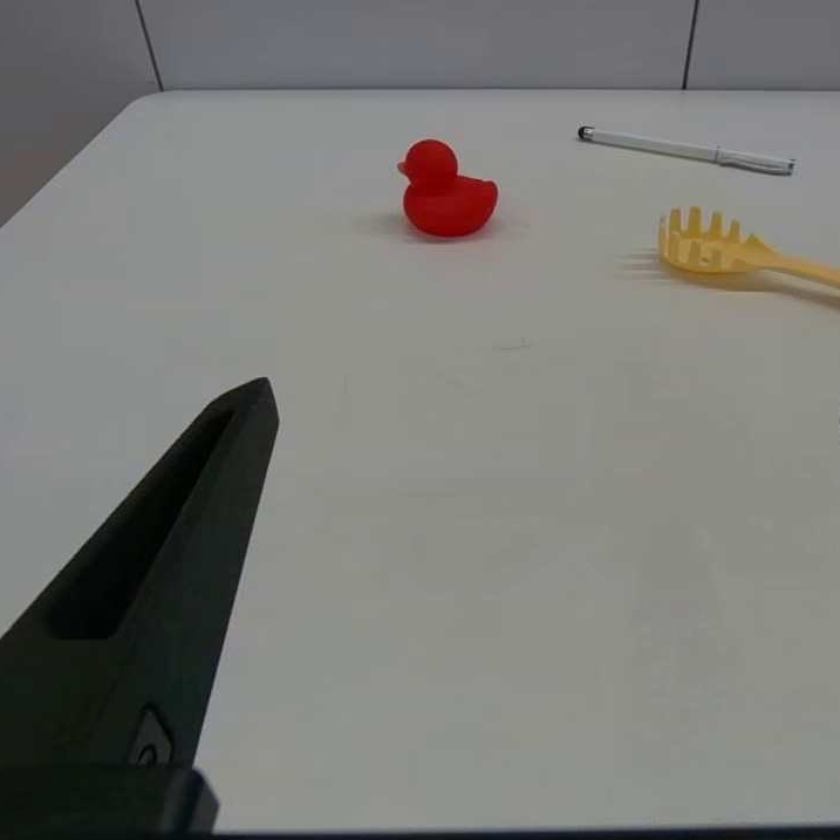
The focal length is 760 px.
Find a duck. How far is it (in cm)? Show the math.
Position in the image: (449, 193)
Endpoints: (401, 163), (481, 227)
Size in pixels = √((481 − 401)² + (227 − 163)²) = 102 px
Physical size ≈ 5.2 cm
Depth = focal length × physical size / size in pixels = 760 × 5.2 / 102 = 38.7 cm
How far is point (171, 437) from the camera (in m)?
0.283
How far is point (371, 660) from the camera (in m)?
0.212
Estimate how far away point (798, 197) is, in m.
0.444
